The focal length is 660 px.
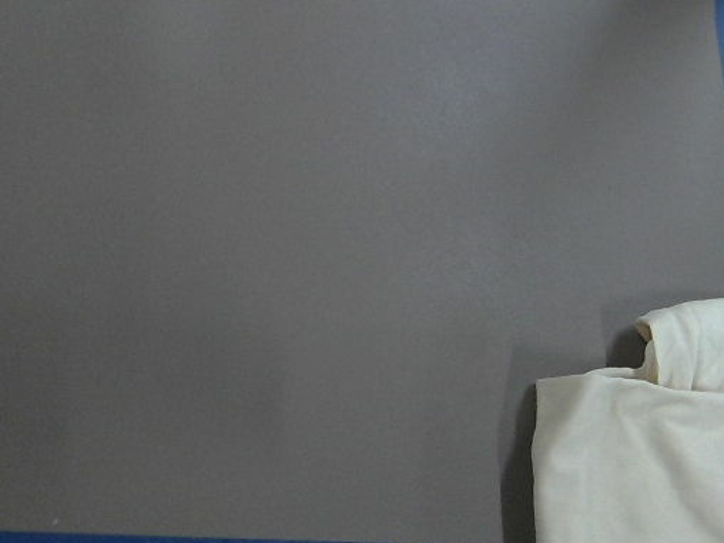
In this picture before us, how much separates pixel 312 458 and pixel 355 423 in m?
0.021

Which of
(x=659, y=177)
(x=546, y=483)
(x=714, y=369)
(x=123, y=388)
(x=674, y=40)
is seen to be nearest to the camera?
(x=123, y=388)

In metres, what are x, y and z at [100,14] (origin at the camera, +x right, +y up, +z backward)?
(-0.110, 0.108, -0.287)

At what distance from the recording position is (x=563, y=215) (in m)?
0.325

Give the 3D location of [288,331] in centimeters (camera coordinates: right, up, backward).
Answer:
(-2.9, -2.4, -26.5)

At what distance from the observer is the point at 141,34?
290 millimetres

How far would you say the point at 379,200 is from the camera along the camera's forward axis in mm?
297

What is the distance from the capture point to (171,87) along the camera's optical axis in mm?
286

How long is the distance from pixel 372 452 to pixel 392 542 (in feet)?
0.111

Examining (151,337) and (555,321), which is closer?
(151,337)

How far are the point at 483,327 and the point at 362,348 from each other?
5.8 centimetres

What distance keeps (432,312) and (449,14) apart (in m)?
0.164

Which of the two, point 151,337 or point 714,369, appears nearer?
point 151,337

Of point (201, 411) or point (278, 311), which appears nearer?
point (201, 411)

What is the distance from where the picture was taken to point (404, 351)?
10.88 inches

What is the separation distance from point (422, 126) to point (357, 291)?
0.092 m

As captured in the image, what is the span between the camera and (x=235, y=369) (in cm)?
25.4

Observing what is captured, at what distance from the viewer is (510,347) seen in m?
0.292

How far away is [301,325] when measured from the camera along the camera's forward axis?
0.267m

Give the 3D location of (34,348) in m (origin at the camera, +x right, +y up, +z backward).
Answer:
(-0.114, -0.027, -0.237)

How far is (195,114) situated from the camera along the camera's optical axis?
0.285m

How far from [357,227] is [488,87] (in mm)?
112

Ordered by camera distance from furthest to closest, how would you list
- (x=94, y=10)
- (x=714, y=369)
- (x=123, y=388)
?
(x=714, y=369) → (x=94, y=10) → (x=123, y=388)
